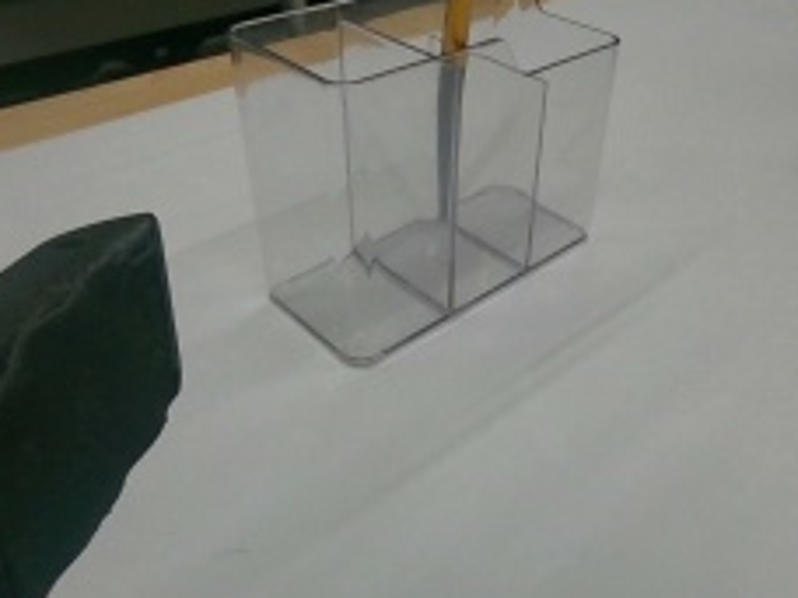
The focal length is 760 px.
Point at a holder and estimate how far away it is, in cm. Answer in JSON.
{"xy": [425, 152], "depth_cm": 22.9}
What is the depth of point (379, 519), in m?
0.209
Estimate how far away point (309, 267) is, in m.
0.250
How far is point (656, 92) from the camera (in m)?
0.461
